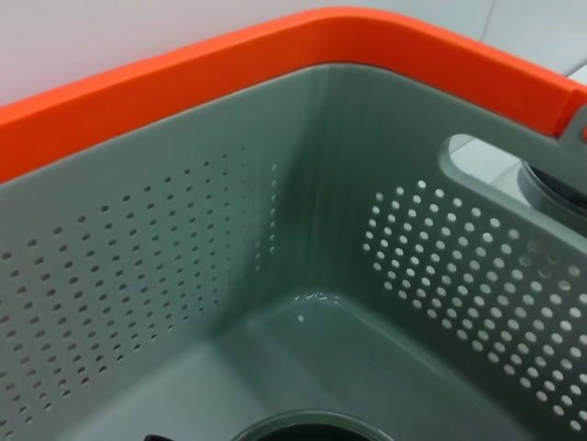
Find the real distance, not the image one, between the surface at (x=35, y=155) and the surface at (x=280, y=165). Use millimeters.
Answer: That's roughly 129 mm.
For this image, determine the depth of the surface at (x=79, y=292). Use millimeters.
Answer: 248 mm.
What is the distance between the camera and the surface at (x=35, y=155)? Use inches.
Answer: The surface at (x=35, y=155) sits about 7.6 in away.
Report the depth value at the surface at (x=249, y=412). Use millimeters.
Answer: I'd say 317 mm.
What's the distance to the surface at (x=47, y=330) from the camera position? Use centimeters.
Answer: About 24.7 cm from the camera.
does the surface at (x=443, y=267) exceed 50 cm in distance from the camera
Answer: No
